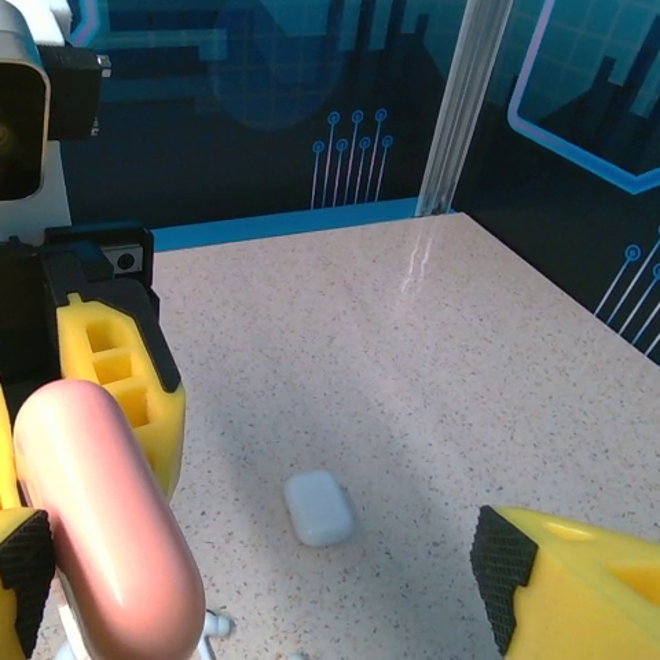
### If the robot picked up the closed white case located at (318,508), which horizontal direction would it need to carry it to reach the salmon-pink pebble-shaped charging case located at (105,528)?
Left.

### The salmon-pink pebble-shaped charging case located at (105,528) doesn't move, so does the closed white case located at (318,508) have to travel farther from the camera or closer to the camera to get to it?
Closer.

